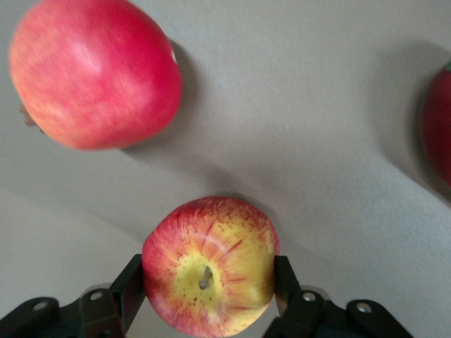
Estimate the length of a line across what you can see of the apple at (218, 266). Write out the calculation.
Physical span ≈ 6.4 cm
Edge pixels: (143, 266), (273, 266)
Apparent span = 273 − 143 = 130 px
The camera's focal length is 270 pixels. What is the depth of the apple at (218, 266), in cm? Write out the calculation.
Distance from the camera = focal length × physical span / apparent span = 270 × 6.4 / 130 = 13.3 cm
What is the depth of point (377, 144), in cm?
17.0
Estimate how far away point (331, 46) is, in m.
0.163
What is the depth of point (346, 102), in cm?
16.8
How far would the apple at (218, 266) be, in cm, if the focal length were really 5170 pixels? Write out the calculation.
Distance from the camera = focal length × physical span / apparent span = 5170 × 6.4 / 130 = 254.5 cm
